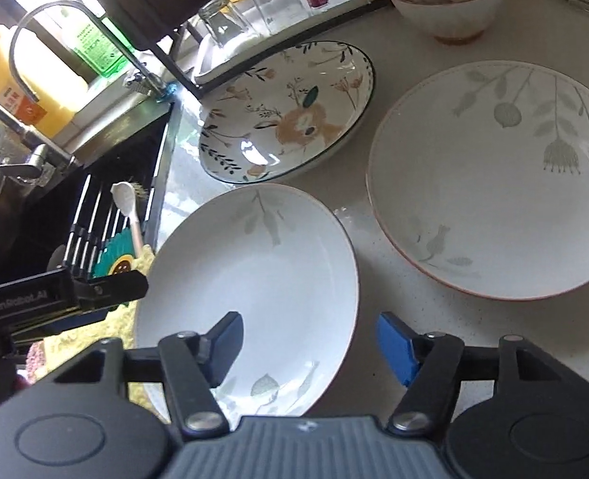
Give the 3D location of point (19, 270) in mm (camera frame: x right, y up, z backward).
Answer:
(-734, -86, -720)

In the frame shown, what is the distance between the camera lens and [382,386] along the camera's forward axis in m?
0.20

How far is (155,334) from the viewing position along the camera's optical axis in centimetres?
26.2

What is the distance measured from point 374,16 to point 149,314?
0.41 m

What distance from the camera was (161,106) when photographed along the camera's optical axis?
504mm

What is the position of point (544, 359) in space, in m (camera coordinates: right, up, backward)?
(0.062, -0.031, -0.068)

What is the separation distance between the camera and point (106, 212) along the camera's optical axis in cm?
58.9

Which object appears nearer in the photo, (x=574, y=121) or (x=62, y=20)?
(x=574, y=121)

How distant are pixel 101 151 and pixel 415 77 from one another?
0.53 metres

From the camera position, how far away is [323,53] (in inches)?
13.03

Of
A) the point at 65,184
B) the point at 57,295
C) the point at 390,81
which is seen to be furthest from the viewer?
the point at 65,184

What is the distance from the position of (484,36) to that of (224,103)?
290mm

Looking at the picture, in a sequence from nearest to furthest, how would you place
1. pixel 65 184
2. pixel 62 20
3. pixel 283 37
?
pixel 283 37, pixel 62 20, pixel 65 184

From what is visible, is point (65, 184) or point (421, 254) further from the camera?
point (65, 184)

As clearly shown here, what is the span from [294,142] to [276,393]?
0.21m

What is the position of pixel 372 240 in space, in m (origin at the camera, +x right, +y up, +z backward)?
(0.055, -0.001, -0.241)

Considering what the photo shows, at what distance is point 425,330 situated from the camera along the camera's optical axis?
198 millimetres

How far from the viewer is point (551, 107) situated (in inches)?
7.56

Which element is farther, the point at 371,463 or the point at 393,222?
the point at 393,222

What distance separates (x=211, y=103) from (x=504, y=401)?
0.45 meters

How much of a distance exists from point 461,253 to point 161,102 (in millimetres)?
510

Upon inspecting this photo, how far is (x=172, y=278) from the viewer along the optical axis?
28.1cm

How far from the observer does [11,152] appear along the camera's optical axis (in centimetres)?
56.2
